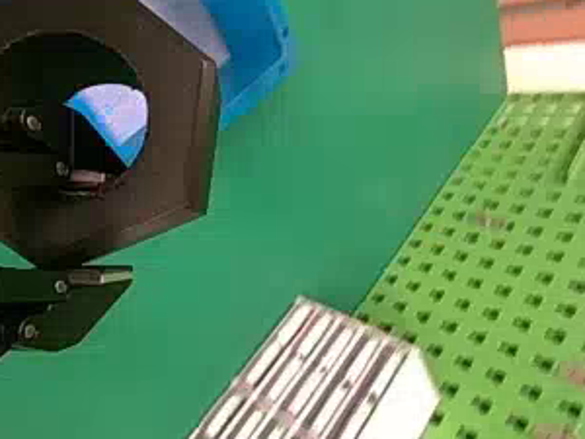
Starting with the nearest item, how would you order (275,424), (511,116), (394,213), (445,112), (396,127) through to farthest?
1. (275,424)
2. (396,127)
3. (394,213)
4. (445,112)
5. (511,116)

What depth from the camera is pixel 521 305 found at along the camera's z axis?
2.224 feet

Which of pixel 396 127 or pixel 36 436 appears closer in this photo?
pixel 36 436

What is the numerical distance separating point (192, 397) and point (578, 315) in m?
0.59

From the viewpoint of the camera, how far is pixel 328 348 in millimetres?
587

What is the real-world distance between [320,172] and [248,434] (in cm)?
38.9

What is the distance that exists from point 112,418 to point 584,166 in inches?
36.76

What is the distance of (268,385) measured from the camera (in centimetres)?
58.7

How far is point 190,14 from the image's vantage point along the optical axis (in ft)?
1.49

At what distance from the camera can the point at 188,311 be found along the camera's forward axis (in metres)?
0.55

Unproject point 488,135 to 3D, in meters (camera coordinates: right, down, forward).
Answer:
(0.482, -0.206, 1.025)

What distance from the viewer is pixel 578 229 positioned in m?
0.73

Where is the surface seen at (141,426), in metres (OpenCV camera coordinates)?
(-0.191, 0.262, 0.529)

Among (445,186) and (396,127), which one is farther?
(445,186)

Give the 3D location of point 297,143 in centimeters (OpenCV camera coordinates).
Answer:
(0.7, -11.1, 61.9)

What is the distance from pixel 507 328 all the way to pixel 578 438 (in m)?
0.18

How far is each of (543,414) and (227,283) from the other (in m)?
0.47

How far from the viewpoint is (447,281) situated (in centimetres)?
76.9

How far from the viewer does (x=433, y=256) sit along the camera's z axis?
0.83 meters

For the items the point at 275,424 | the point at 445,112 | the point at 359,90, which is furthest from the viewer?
the point at 445,112

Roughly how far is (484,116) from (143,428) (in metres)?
0.98

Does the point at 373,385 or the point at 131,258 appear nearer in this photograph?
the point at 131,258

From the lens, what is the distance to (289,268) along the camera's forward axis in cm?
66.0
